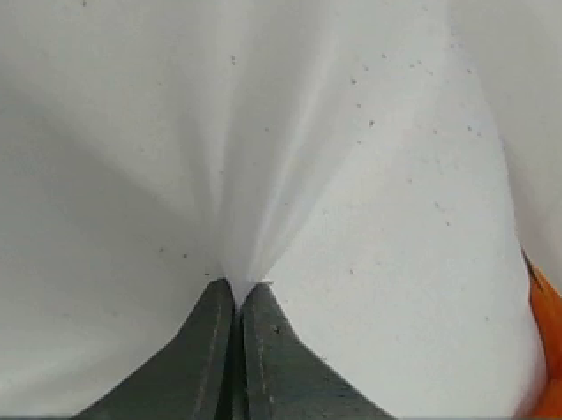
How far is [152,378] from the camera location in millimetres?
91

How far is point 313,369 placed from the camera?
0.313 ft

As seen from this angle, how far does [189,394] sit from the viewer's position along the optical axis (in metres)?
0.086

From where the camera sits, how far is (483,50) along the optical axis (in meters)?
0.493

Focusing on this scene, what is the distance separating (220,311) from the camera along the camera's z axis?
0.121 metres

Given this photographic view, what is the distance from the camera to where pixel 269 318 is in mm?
118
